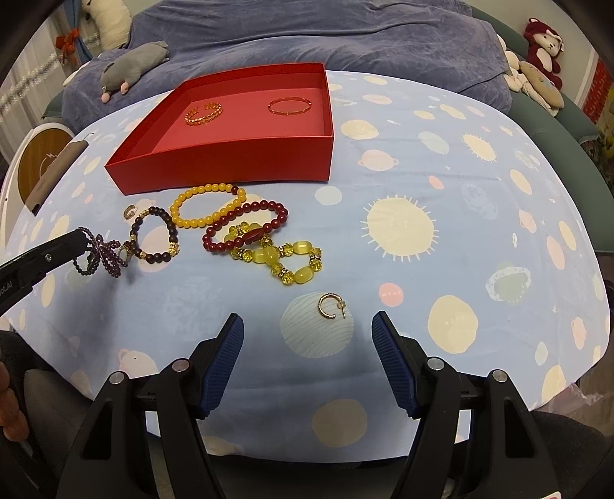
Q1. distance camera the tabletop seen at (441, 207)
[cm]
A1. around 20.3 cm

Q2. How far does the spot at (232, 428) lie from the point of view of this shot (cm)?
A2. around 12.1 cm

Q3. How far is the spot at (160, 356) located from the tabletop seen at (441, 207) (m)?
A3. around 0.275 m

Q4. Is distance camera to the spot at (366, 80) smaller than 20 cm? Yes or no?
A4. no

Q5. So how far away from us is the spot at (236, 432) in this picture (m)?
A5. around 0.120 m

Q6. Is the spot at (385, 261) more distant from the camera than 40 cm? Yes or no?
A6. no

